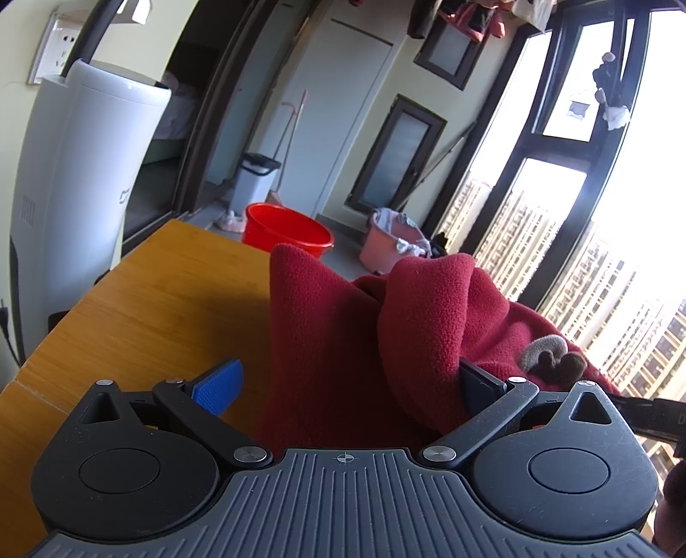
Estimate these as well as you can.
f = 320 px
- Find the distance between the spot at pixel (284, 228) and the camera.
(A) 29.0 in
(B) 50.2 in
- B
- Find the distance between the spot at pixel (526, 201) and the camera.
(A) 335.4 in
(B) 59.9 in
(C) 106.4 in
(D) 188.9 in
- B
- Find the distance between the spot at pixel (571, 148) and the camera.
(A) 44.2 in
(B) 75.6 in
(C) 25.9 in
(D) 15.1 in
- A
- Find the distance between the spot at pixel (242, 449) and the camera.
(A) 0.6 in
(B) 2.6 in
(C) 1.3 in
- B
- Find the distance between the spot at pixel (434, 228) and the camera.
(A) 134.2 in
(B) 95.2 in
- B
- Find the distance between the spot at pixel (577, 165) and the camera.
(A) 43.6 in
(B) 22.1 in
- A
